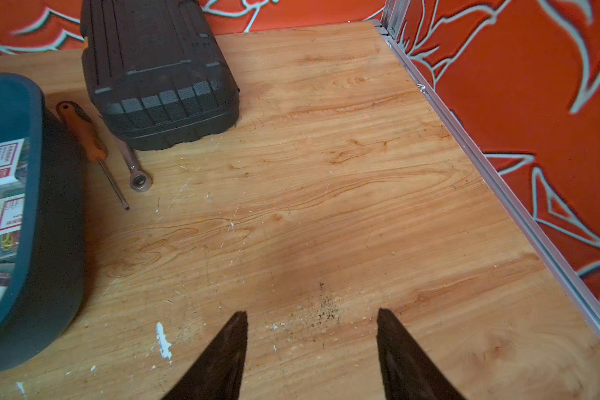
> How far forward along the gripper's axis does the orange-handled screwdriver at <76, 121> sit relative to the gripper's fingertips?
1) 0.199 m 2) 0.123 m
1
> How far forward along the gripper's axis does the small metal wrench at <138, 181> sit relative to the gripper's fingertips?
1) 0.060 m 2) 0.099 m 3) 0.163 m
3
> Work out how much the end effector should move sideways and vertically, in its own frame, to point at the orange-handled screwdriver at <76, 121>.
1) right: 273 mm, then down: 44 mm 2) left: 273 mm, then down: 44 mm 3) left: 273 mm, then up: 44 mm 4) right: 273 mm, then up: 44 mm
3
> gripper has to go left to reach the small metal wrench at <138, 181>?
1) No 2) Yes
2
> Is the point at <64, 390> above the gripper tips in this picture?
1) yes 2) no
2
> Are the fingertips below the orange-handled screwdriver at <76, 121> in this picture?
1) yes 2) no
1
